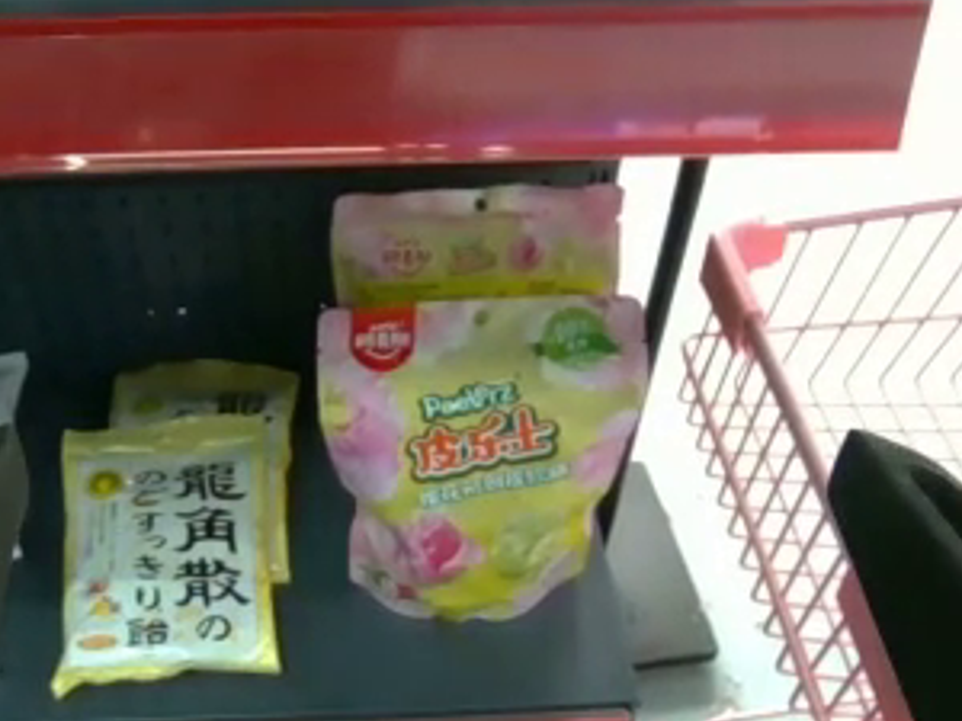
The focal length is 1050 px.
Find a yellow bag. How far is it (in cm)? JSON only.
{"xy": [165, 485], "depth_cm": 66.5}
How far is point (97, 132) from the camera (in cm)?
27.8
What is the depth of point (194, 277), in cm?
70.9
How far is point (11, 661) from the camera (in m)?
0.62
